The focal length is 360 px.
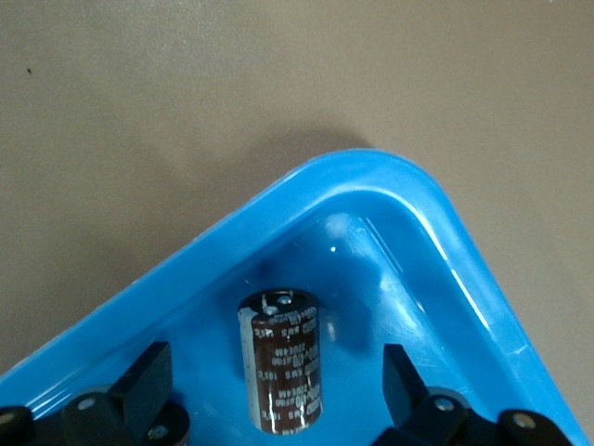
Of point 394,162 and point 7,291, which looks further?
point 7,291

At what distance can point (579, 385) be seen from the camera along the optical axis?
175 mm

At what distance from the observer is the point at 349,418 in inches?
6.49

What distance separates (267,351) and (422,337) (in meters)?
0.075

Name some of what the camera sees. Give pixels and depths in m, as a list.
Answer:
- brown capacitor [283,373]: 0.126 m

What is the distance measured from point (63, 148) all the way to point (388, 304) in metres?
0.142

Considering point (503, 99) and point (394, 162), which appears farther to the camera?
point (503, 99)

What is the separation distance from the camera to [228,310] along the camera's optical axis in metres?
0.149

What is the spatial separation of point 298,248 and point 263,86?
0.064 metres

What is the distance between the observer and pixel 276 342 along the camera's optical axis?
0.405 ft

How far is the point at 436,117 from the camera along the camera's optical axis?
0.468ft

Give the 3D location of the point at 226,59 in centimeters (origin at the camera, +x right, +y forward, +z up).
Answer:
(-2.7, 13.1, 6.2)

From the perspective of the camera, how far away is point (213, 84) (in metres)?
0.133

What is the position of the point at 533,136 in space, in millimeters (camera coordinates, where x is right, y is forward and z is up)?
(97, 148, 38)

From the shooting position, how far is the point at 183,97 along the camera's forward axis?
13.3 centimetres

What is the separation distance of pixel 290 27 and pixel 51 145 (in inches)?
3.88

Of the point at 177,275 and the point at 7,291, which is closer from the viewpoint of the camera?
the point at 177,275

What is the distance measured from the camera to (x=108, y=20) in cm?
12.5
